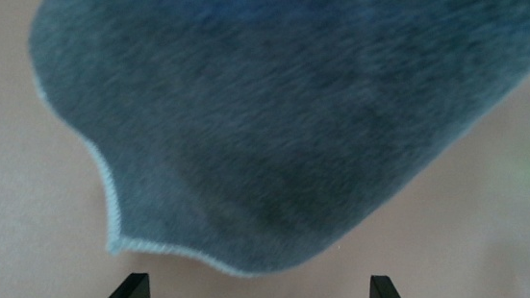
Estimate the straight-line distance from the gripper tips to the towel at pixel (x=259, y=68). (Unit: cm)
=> 9.6 cm
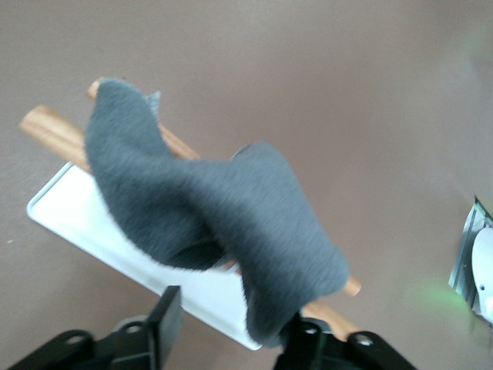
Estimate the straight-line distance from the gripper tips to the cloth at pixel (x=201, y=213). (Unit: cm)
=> 6.8 cm
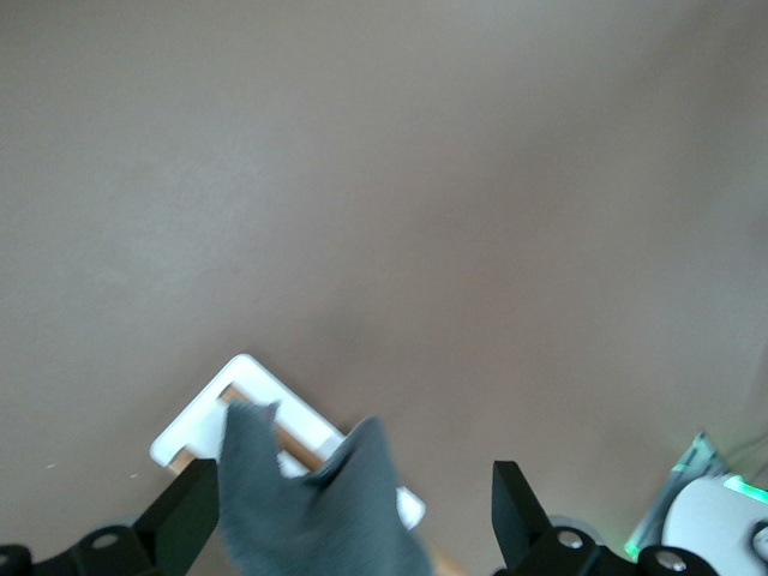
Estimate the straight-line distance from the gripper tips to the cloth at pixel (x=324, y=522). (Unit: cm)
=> 13.3 cm
